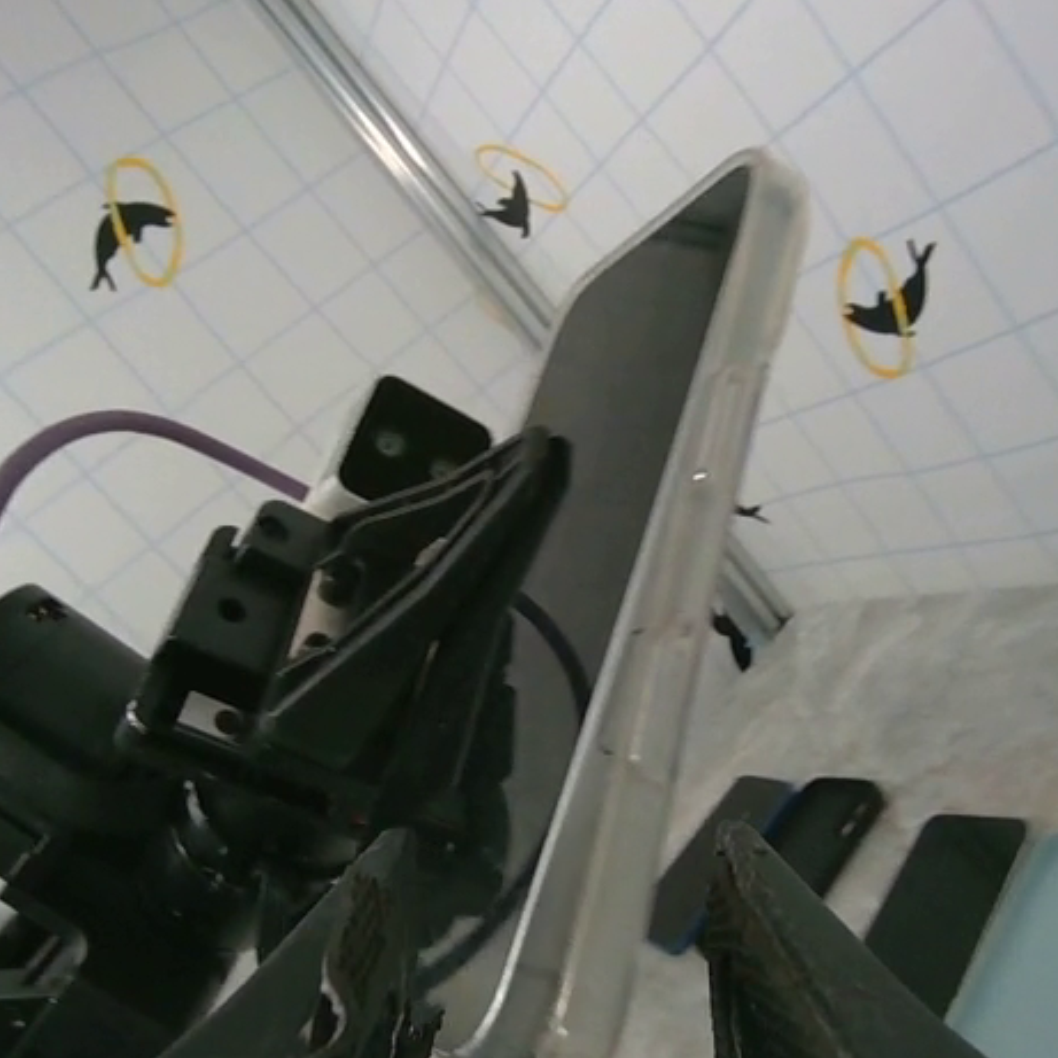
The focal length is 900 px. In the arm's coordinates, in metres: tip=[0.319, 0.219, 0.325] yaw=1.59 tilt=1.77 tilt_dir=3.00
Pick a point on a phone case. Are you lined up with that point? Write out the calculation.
Phone case: pixel (1056, 992)
Where the gripper would land if lowered straight down: below the picture
Error right in the picture ≈ 0.028 m
Error up in the picture ≈ 0.264 m
Picture right, in the arm's axes = (cos(yaw), sin(yaw)) = (cos(1.59), sin(1.59)) = (-0.019, 1.000)
Picture up, in the arm's axes = (-sin(yaw), cos(yaw)) = (-1.000, -0.019)
Move = error right × picture right + error up × picture up = 0.028 × (-0.019, 1.000) + 0.264 × (-1.000, -0.019) = (-0.265, 0.023) m
Target = tip + move = (0.319, 0.219) + (-0.265, 0.023) = (0.054, 0.242) m
Distance to move = √((-0.265)² + 0.023²) = 0.266 m
Lined up (within 0.02 m)? 0.266 ≥ 0.02, so no
